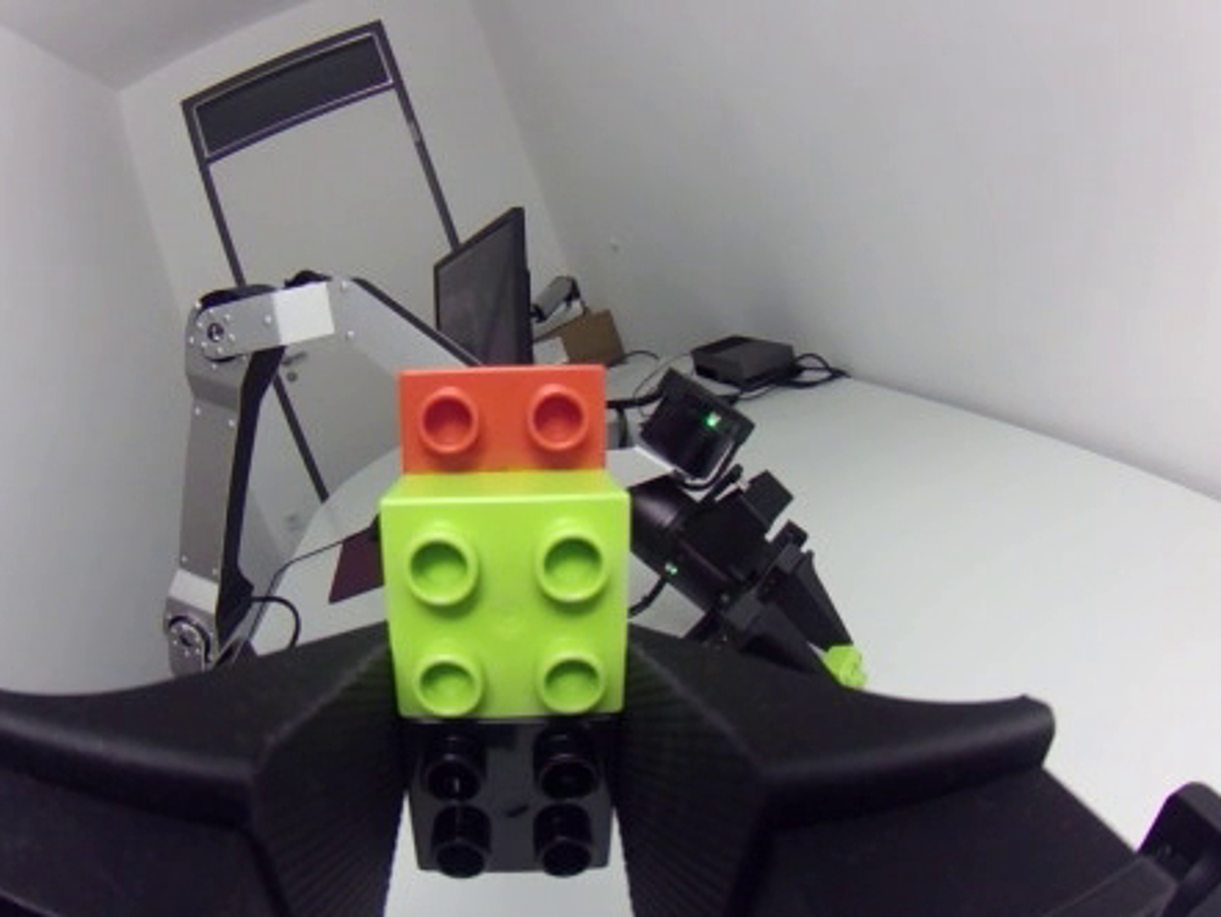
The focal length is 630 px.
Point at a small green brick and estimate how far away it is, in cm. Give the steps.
Location: (504, 542)
Endpoints: (387, 597), (624, 591)
Size in pixels = √((624 − 387)² + (597 − 591)²) = 237 px
True size ≈ 3.3 cm
Depth = focal length × true size / size in pixels = 630 × 3.3 / 237 = 8.8 cm
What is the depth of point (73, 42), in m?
1.635
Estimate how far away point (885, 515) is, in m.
0.550
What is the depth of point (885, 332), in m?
0.828
